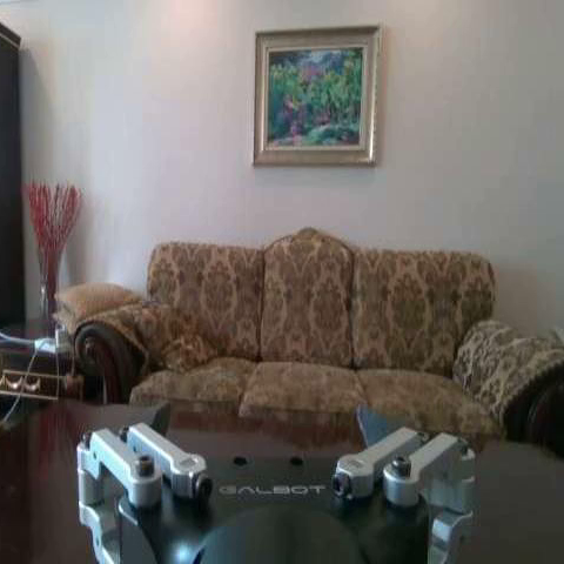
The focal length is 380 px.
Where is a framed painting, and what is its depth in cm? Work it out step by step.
Pixel: (315, 76)
Opposite edges: (255, 95), (376, 95)
Span in the image = 376 - 255 = 121 px
Real span ≈ 78.2 cm
Depth = focal length · real span / span in the image = 380 · 78.2 / 121 = 245.6 cm
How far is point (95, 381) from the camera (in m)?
1.941
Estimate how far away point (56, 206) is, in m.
2.823
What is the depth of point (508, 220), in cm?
234.6
